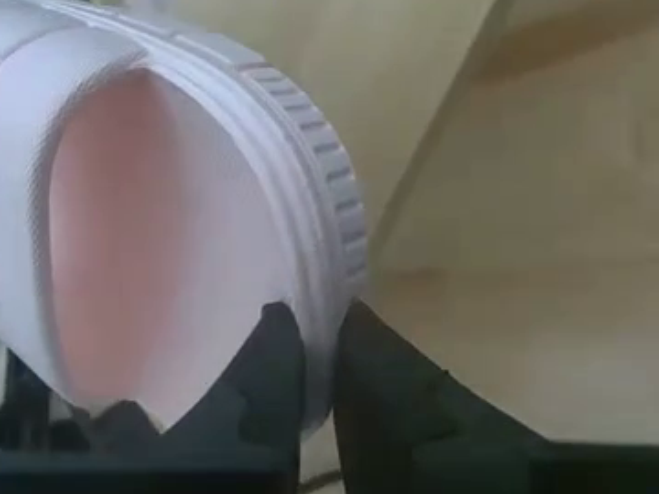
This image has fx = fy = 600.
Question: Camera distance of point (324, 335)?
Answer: It's roughly 9.9 cm from the lens.

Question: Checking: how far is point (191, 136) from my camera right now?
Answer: Point (191, 136) sits about 11.6 cm away.

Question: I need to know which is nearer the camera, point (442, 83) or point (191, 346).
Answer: Point (191, 346) is closer.

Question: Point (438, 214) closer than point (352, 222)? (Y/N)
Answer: N

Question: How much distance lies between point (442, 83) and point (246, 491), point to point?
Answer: Roughly 21.3 cm in a straight line.

